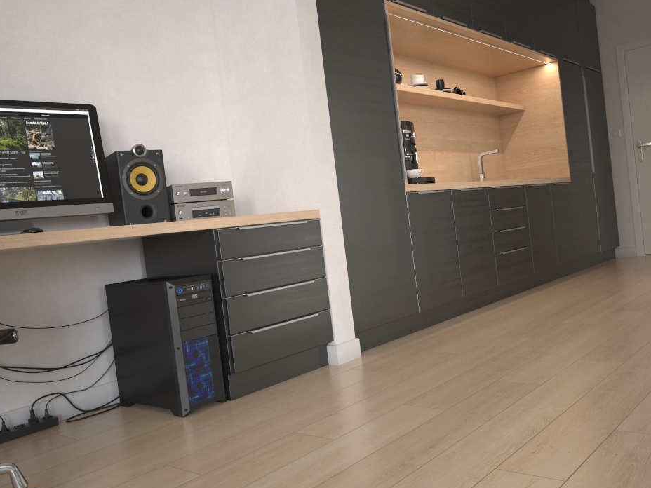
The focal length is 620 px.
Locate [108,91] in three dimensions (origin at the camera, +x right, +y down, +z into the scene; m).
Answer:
(-0.99, -0.69, 2.84)

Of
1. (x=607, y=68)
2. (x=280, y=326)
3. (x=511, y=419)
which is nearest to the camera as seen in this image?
(x=511, y=419)

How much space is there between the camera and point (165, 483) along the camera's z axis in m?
1.75

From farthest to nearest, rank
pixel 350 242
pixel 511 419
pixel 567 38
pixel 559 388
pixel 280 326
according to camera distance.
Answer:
pixel 567 38
pixel 350 242
pixel 280 326
pixel 559 388
pixel 511 419

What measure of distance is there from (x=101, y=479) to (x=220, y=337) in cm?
81

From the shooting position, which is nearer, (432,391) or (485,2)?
(432,391)

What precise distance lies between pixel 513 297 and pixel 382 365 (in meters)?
1.96

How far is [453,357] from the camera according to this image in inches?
112

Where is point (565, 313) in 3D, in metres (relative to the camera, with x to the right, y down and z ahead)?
(1.40, 0.40, 3.62)

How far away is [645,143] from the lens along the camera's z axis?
242 inches

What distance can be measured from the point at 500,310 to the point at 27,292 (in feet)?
9.01

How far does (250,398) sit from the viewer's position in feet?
8.36

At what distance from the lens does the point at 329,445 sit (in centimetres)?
189

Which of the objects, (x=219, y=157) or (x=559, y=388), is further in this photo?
(x=219, y=157)

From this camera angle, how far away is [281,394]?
2.56 metres

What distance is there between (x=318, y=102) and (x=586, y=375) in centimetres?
170

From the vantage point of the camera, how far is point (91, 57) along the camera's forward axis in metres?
2.79

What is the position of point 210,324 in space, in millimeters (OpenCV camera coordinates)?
(-457, 320, 2483)

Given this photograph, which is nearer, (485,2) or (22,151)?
(22,151)

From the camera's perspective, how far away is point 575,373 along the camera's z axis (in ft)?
7.71

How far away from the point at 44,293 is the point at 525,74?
15.2 feet

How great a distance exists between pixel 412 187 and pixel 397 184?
5.8 inches

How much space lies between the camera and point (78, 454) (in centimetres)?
209
